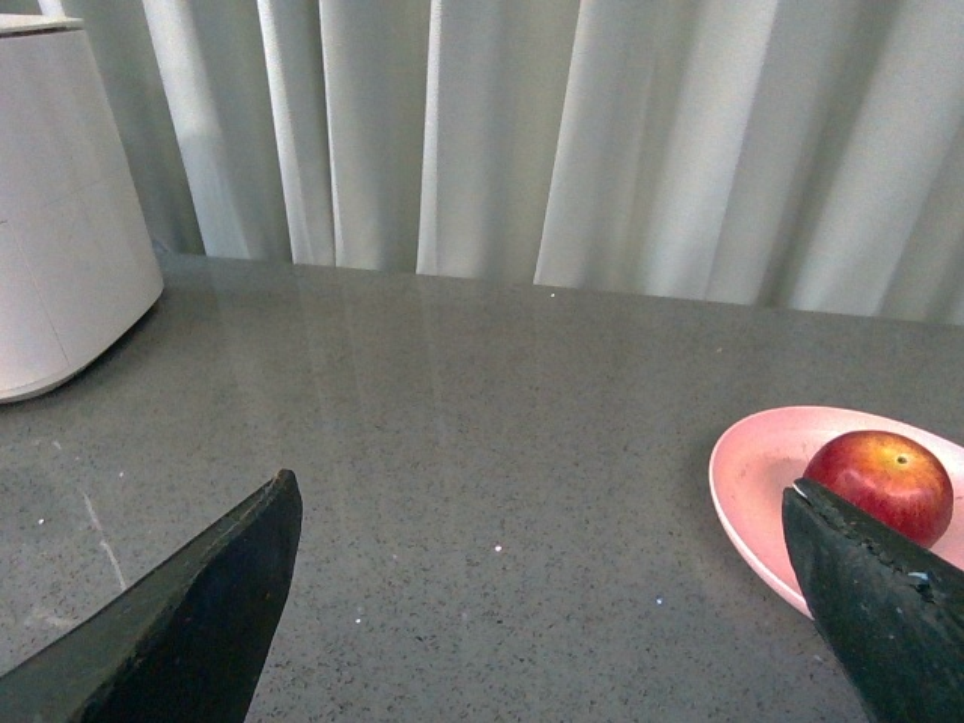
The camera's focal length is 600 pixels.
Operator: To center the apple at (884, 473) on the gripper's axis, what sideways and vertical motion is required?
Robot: 235mm to the right, 164mm down
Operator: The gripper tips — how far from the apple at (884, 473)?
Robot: About 351mm
